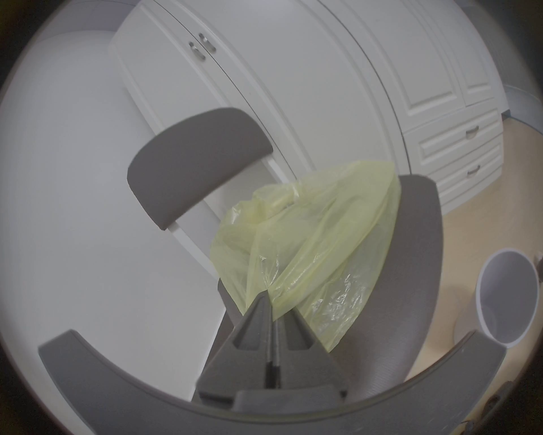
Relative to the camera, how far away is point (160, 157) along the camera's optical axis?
10.69 inches

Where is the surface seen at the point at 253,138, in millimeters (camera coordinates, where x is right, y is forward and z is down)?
(-51, 390, -228)

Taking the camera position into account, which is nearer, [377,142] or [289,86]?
[289,86]

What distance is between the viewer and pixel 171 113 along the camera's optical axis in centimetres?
42.9

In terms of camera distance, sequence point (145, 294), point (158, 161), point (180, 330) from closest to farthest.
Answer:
point (158, 161) < point (145, 294) < point (180, 330)

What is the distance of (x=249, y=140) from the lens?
0.382 metres

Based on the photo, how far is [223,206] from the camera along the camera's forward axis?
2.047ft

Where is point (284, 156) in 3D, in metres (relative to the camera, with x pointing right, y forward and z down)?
(0.044, 0.467, -0.205)

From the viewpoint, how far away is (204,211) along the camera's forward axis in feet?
2.582

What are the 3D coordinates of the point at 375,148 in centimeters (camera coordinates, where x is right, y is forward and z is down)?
(34.2, 38.9, -22.7)

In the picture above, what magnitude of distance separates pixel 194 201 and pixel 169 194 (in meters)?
0.059

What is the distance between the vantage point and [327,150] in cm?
43.0

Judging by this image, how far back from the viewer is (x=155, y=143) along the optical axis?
0.883 feet

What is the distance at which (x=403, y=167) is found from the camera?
1.286 feet

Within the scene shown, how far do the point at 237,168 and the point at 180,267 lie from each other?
1.852 feet

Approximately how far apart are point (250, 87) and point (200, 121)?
0.195 meters

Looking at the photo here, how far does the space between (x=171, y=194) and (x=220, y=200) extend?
0.327 meters

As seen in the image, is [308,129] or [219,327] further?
[219,327]

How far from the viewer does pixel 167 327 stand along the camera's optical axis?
0.436 metres

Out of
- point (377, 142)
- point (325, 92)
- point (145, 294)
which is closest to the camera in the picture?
point (325, 92)

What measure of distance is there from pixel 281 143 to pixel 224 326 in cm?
88.9

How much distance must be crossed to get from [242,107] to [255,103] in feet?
0.150

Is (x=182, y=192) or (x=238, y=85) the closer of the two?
(x=182, y=192)
